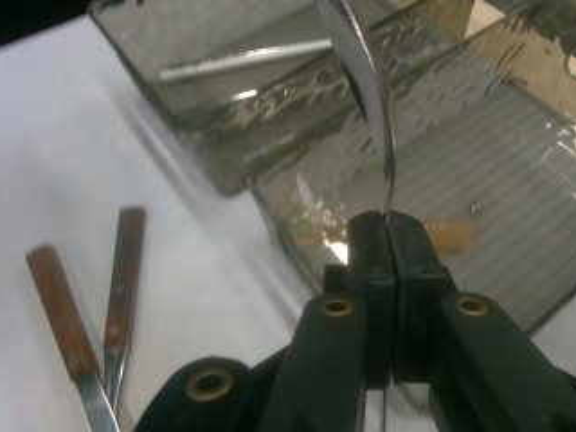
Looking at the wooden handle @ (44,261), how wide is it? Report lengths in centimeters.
About 1.7cm, judging by the image.
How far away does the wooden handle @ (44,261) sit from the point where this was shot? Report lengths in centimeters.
25.3cm or so.
